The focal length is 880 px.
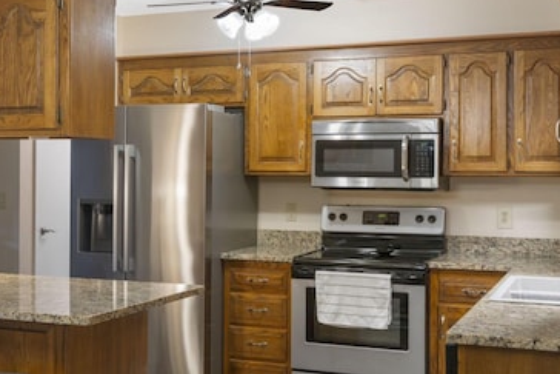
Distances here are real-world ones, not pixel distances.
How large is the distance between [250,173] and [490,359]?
10.2ft

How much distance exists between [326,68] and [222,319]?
1.59 meters

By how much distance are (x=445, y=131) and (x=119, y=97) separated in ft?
6.91

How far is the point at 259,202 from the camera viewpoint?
571 centimetres

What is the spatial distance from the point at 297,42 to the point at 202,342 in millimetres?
1890

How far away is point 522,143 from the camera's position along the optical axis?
4.88 meters

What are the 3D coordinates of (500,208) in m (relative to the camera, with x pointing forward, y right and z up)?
(5.20, 1.26, -0.12)

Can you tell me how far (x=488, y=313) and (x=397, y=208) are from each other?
250cm

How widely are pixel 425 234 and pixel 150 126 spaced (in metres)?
1.71

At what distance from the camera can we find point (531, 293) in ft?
12.0

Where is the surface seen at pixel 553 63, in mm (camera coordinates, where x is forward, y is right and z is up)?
(4844, 1456, 659)

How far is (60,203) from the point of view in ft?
17.1

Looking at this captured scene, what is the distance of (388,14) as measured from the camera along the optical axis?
5.25 m

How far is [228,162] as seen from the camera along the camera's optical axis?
5189 millimetres

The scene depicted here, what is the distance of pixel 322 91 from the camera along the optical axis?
5.25m

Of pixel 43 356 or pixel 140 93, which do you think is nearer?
pixel 43 356

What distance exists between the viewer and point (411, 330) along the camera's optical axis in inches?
185

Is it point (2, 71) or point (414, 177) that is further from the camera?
point (414, 177)

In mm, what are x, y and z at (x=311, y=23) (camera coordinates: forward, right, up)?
(5373, 189, 988)

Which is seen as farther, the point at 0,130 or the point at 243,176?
the point at 243,176

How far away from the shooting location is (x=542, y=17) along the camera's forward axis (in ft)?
16.3
